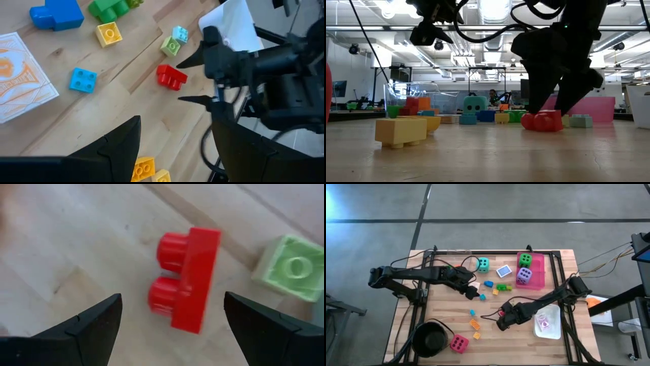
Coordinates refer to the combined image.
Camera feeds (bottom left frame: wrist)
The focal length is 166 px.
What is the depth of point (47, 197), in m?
0.144
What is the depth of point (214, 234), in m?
0.094
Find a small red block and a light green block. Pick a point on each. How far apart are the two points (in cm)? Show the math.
Small red block: at (187, 287), depth ≈ 9.8 cm
Light green block: at (290, 267), depth ≈ 10.1 cm
Gap across the image ≈ 6.6 cm
Depth gap = 10.1 - 9.8 = 0.3 cm
Total distance = √(gap across the image² + depth gap²) = √(6.6² + 0.3²) = 6.6 cm
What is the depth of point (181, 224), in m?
0.129
